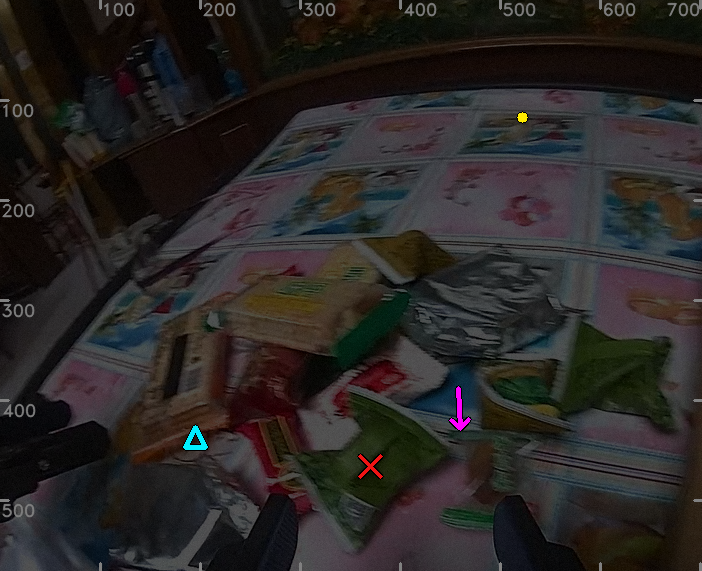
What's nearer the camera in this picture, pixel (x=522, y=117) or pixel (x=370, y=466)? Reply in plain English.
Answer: pixel (x=370, y=466)
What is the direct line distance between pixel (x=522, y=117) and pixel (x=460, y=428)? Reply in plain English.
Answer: 16.9in or so.
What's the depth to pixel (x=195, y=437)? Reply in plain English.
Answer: Estimated at 9.5in.
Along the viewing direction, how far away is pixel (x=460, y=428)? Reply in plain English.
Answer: It's about 7.7in away.
